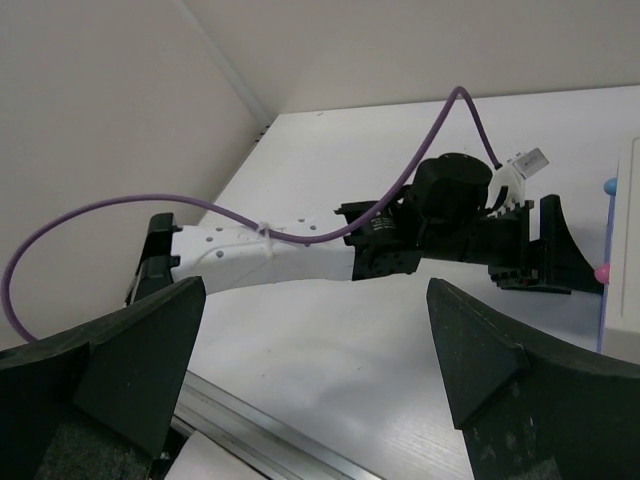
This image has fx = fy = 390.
In terms of distance to the camera, between the spot at pixel (526, 132) and the spot at pixel (502, 247) the larger belongs to the spot at pixel (526, 132).
In terms of distance to the camera, between the spot at pixel (292, 36) and the spot at pixel (454, 257) the larger belongs to the spot at pixel (292, 36).
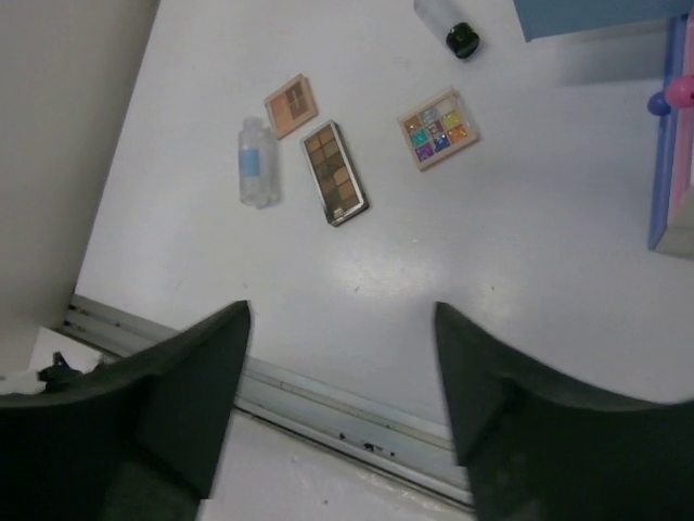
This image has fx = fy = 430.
In terms of distance to the camera, between the spot at pixel (324, 432) and the spot at pixel (138, 498) the larger belongs to the spot at pixel (324, 432).
In terms of distance to the camera, between the spot at pixel (484, 341) and the spot at pixel (219, 497) the larger belongs to the spot at pixel (219, 497).
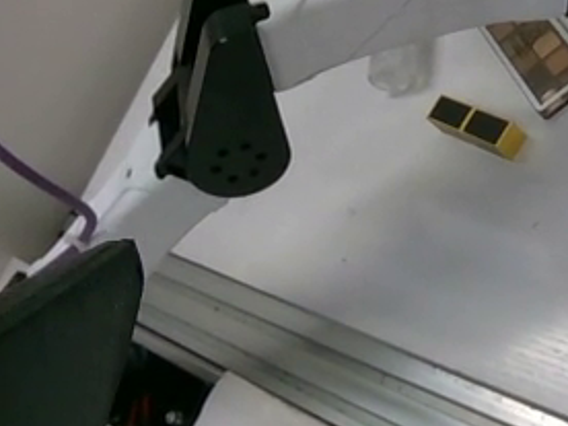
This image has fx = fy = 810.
In terms of distance to the camera, between the spot at pixel (258, 264) and the spot at pixel (544, 219) the larger belongs to the spot at pixel (258, 264).
In terms of distance to the camera, between the spot at pixel (383, 336) and the spot at pixel (73, 422) the larger belongs to the spot at pixel (383, 336).
